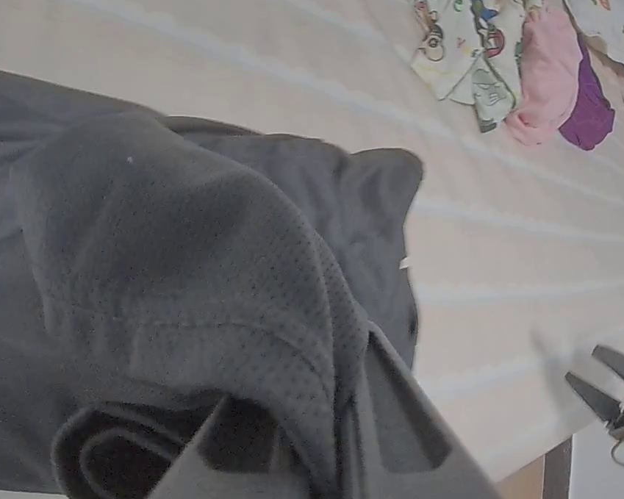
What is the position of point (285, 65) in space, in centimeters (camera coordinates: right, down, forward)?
(-2.1, -13.8, 26.5)

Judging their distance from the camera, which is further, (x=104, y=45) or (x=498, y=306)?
(x=498, y=306)

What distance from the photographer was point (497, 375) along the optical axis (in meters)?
0.35

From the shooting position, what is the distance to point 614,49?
718 mm

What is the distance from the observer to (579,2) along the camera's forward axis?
2.175ft

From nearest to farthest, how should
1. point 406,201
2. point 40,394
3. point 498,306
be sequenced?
point 40,394, point 406,201, point 498,306

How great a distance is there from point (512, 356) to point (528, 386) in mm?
47

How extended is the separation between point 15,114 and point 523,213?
477 mm

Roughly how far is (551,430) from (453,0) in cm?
50.6

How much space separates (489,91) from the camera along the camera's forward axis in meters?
0.37

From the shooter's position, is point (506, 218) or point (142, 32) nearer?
point (142, 32)

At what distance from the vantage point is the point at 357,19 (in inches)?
12.23

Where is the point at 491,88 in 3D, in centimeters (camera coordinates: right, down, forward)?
(20.1, -16.8, 36.9)

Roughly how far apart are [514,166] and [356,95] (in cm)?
24.5

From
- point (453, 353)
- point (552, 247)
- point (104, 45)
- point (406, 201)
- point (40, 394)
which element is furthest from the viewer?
point (552, 247)

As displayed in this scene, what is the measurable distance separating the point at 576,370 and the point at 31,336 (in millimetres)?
555

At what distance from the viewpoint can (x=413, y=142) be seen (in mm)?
328

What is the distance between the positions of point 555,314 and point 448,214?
0.730 ft

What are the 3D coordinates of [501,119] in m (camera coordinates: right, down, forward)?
(0.222, -0.140, 0.395)

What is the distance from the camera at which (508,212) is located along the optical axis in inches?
15.65

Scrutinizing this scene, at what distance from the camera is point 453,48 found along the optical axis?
34.2 cm

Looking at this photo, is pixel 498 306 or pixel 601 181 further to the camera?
pixel 601 181

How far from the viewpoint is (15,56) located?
6.57 inches
